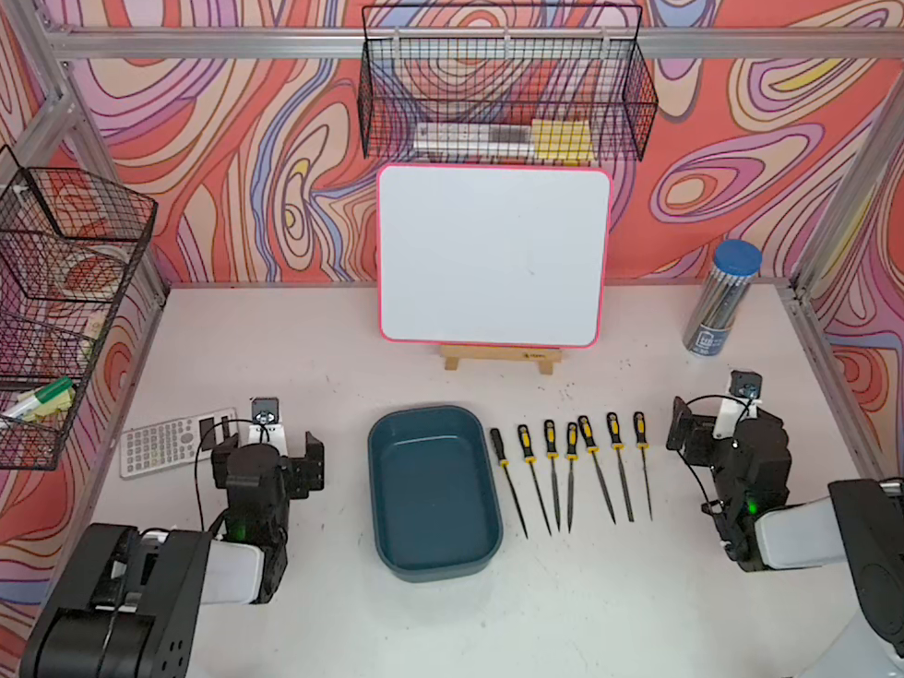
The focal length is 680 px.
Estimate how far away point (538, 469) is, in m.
0.988
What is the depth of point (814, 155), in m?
1.069
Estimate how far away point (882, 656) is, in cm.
52.4
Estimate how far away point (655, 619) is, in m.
0.858
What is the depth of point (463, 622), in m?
0.857
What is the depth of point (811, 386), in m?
1.089
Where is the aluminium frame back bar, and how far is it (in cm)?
(898, 44), 91.2 cm
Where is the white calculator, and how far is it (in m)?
(155, 446), 0.999 m
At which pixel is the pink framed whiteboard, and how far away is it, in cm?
(469, 254), 102.6 cm
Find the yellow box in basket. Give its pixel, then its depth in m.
(555, 143), 0.838 m
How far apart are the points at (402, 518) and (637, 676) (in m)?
0.353
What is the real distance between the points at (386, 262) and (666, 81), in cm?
48.8
